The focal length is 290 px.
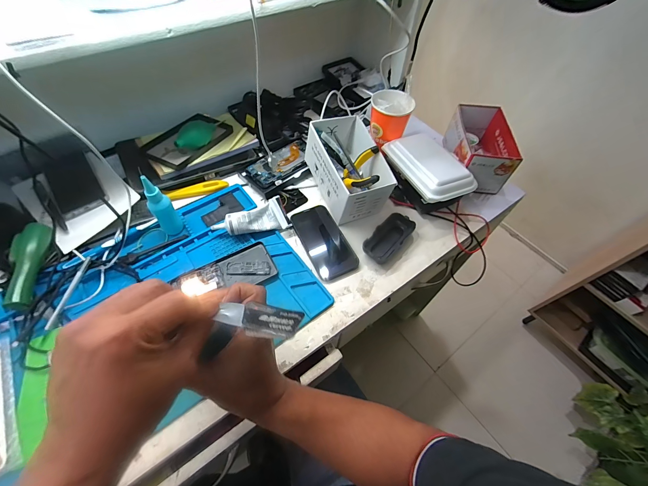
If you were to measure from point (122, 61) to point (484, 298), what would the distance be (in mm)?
1453

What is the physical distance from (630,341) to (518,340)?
1.117 ft

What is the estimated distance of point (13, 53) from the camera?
324 millimetres

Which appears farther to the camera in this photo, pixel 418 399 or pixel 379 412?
pixel 418 399

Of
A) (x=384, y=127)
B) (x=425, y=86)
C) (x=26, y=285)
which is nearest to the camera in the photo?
(x=26, y=285)

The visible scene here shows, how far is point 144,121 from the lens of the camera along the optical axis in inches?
25.60

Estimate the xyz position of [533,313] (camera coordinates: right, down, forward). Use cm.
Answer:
(81.9, 27.6, 112.3)

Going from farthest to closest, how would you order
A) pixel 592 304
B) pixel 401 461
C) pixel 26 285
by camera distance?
1. pixel 592 304
2. pixel 26 285
3. pixel 401 461

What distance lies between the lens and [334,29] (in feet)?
2.505

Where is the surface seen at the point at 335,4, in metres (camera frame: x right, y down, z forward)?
(0.028, -0.601, 0.721)

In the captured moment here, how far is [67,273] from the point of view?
0.461 meters

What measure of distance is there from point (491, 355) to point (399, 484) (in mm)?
1097

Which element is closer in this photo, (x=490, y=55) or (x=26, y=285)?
(x=26, y=285)

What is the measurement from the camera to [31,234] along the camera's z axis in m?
0.462

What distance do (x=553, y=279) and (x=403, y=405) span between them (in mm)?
860

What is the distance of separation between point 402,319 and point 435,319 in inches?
9.85

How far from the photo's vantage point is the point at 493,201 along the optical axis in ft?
1.952

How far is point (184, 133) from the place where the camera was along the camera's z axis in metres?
0.556

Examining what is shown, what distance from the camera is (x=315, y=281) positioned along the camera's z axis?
18.98 inches

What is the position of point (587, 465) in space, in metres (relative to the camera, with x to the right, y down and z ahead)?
(0.864, 0.732, 0.941)

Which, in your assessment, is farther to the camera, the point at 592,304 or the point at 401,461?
the point at 592,304

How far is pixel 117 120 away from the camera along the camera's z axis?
61.8 centimetres
